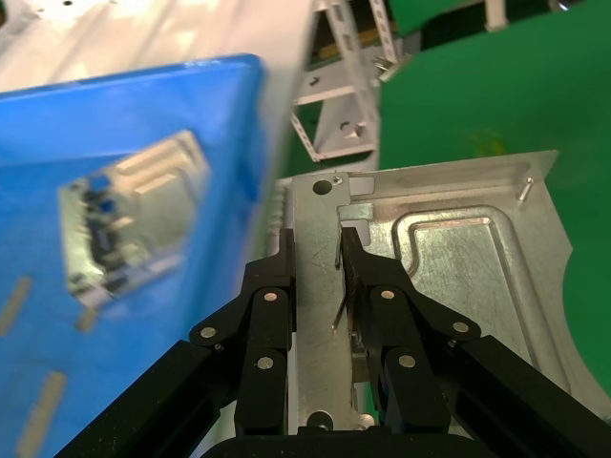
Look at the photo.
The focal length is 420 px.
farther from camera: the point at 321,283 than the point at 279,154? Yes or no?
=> no
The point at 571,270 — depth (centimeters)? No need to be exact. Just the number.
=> 44
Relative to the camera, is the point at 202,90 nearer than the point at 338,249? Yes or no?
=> no
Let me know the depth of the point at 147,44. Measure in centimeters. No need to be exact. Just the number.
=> 53
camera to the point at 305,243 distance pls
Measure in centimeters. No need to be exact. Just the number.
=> 16
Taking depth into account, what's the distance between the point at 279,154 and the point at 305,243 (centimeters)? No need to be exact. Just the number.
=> 20
